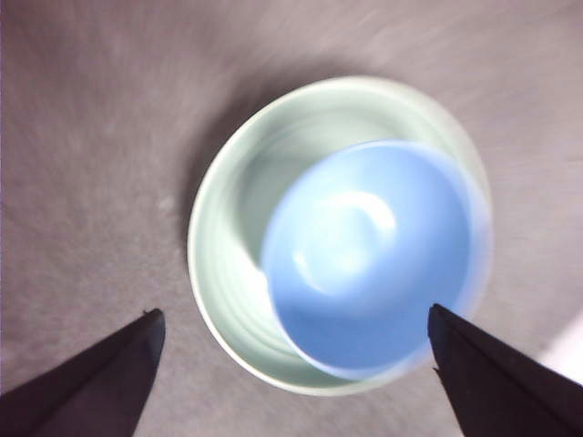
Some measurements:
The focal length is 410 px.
What depth would a depth sensor at the camera report for the plate at pixel (231, 213)?
=> 25.8 cm
What depth would a depth sensor at the camera report for the spot at pixel (346, 25)?
=> 27.1 cm
What depth would a depth sensor at the camera report for the bowl at pixel (365, 254)?
=> 29.3 cm
What depth would a depth sensor at the camera report for the spot at pixel (208, 122)?
=> 25.7 cm
What depth would a depth sensor at the camera report for the spot at pixel (342, 320)?
=> 27.8 cm
What depth would a depth sensor at the camera report for the spot at pixel (114, 151)?
=> 24.5 cm
Give the depth of the spot at pixel (344, 31) relative to the camera.
=> 27.1 cm
